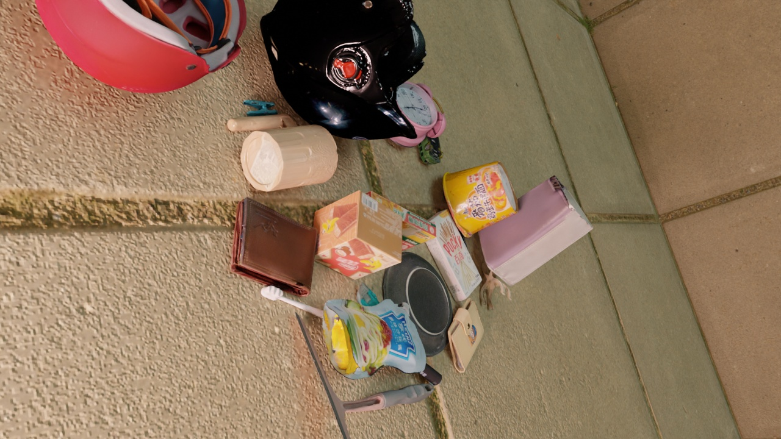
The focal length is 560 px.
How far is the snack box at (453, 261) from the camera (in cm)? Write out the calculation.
Edge pixels: (431, 217), (470, 295)
True size across the view ≈ 16.2 cm
Size in pixels = √((470 - 431)² + (295 - 217)²) = 87 px
Distance from the camera = focal length · true size / size in pixels = 560 · 16.2 / 87 = 104.3 cm
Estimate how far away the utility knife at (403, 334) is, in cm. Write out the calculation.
Edge pixels: (361, 284), (439, 383)
True size across the view ≈ 19.2 cm
Size in pixels = √((439 - 361)² + (383 - 284)²) = 126 px
Distance from the camera = focal length · true size / size in pixels = 560 · 19.2 / 126 = 85.3 cm
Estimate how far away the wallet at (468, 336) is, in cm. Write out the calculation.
Edge pixels: (476, 305), (453, 363)
True size across the view ≈ 10.9 cm
Size in pixels = √((476 - 453)² + (363 - 305)²) = 62 px
Distance from the camera = focal length · true size / size in pixels = 560 · 10.9 / 62 = 98.5 cm
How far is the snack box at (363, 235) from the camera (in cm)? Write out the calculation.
Edge pixels: (357, 190), (357, 279)
True size across the view ≈ 12.6 cm
Size in pixels = 279 - 190 = 89 px
Distance from the camera = focal length · true size / size in pixels = 560 · 12.6 / 89 = 79.3 cm
